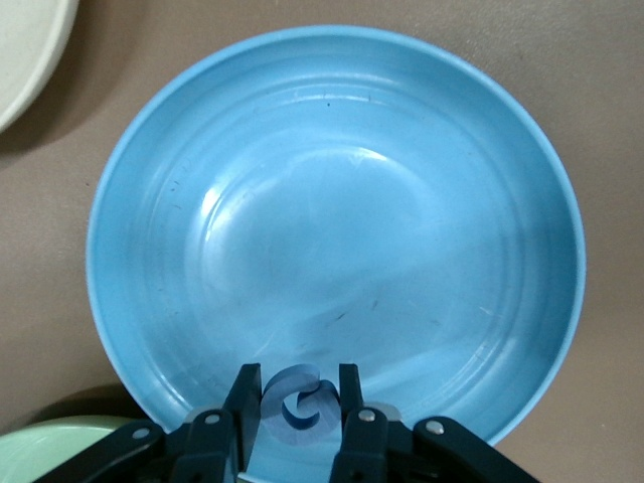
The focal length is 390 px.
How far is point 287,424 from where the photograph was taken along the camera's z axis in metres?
0.151

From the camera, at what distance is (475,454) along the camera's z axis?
9.6 centimetres

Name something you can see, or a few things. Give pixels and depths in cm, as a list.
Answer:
- plate (332, 201): 16.8 cm
- small blue letter (286, 405): 15.5 cm

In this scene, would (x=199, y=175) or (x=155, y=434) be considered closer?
(x=155, y=434)

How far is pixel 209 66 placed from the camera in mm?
136

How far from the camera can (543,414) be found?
0.640 ft

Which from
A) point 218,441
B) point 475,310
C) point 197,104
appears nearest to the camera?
point 218,441

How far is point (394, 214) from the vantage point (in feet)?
0.549

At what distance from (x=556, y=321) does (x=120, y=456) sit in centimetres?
15.9

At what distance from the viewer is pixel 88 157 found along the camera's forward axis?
0.173 m

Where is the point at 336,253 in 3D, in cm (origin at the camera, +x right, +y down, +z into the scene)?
(0.5, 0.4, 17.3)

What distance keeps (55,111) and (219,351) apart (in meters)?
0.130

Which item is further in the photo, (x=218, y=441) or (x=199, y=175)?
(x=199, y=175)

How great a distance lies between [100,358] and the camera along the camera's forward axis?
7.83 inches

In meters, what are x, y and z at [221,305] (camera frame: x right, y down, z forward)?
(-0.048, 0.029, 0.182)

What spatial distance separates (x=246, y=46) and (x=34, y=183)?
12.2 cm

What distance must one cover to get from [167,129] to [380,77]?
0.085 m

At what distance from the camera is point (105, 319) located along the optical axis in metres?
0.165
